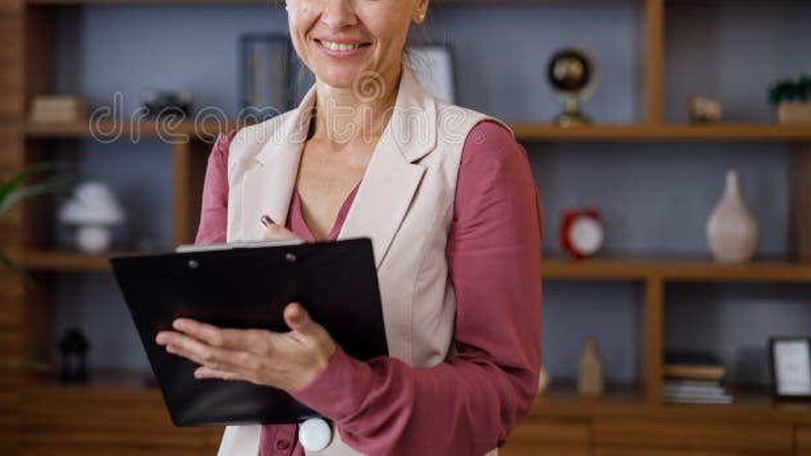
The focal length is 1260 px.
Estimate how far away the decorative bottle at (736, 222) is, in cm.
350.2
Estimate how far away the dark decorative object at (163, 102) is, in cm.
372.5
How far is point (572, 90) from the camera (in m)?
3.617
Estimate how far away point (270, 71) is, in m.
3.729
